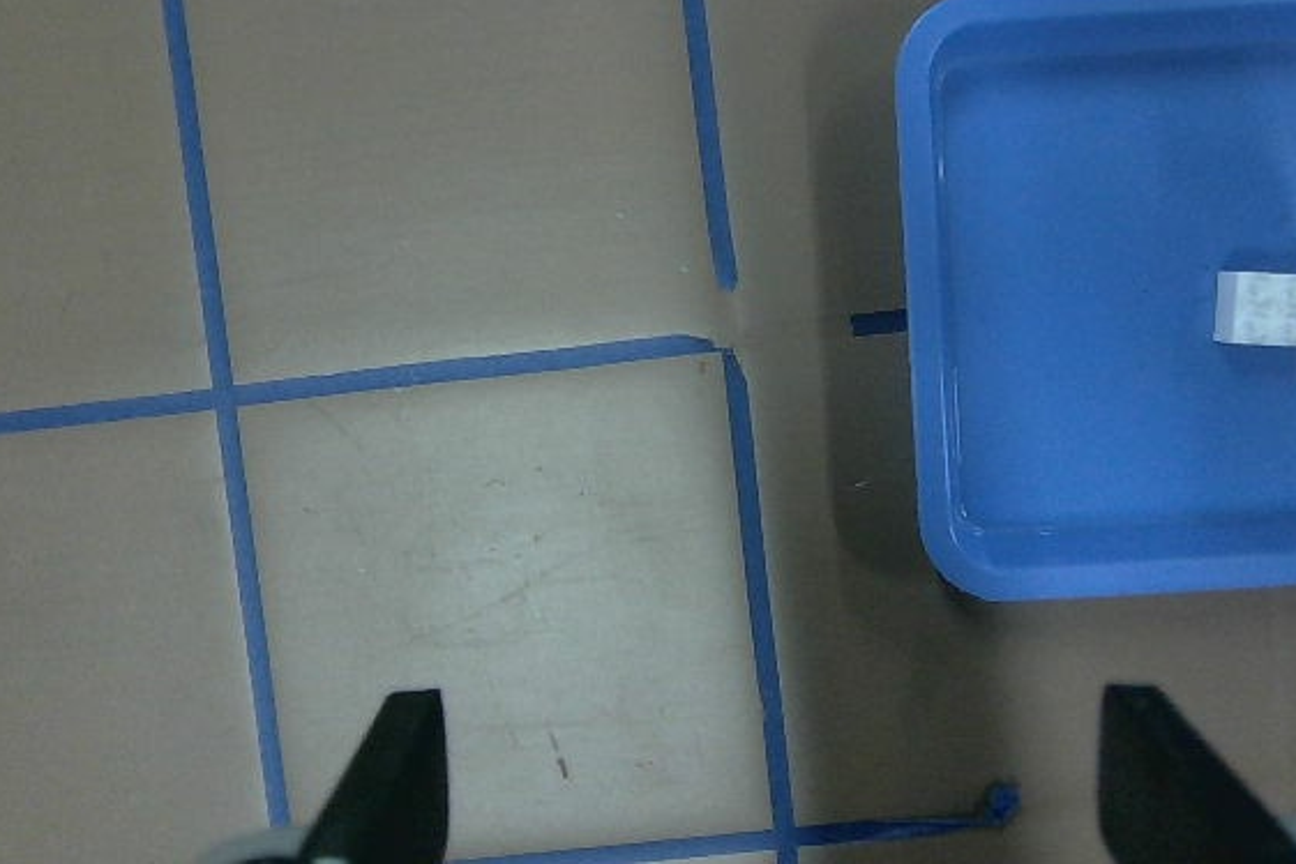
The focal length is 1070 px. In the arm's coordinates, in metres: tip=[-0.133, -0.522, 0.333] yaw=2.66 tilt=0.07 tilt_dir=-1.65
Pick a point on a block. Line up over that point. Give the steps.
Block: pixel (1260, 305)
Spot straight below the gripper: (742, 405)
Error right in the picture: about 0.229 m
Error up in the picture: about 0.046 m
Picture right, in the arm's axes = (cos(yaw), sin(yaw)) = (cos(2.66), sin(2.66)) = (-0.886, 0.463)
Picture up, in the arm's axes = (-sin(yaw), cos(yaw)) = (-0.463, -0.886)
Move = error right * picture right + error up * picture up = 0.229 * (-0.886, 0.463) + 0.046 * (-0.463, -0.886) = (-0.224, 0.065) m
New position = tip + move = (-0.133, -0.522) + (-0.224, 0.065) = (-0.357, -0.457) m
Distance to move = sqrt((-0.224)^2 + 0.065^2) = 0.233 m
Already lined up (within 0.02 m)? 0.233 >= 0.02, so no
